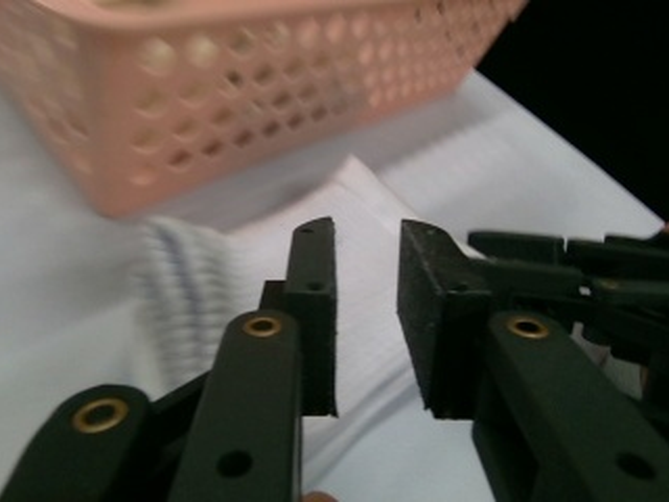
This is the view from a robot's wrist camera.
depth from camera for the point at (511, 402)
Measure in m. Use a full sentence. In this image, the depth of the point at (511, 402) is roughly 0.063 metres.
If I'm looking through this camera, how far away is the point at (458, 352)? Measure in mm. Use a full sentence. The point at (458, 352) appears at a camera distance of 78 millimetres.
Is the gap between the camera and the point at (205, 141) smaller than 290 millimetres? Yes
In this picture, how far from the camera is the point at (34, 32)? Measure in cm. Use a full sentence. The point at (34, 32) has a depth from the camera of 12.5 centimetres.
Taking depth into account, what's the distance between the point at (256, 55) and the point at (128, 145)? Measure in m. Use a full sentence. Taking depth into account, the point at (256, 55) and the point at (128, 145) are 0.050 metres apart.
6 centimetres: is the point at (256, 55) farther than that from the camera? Yes
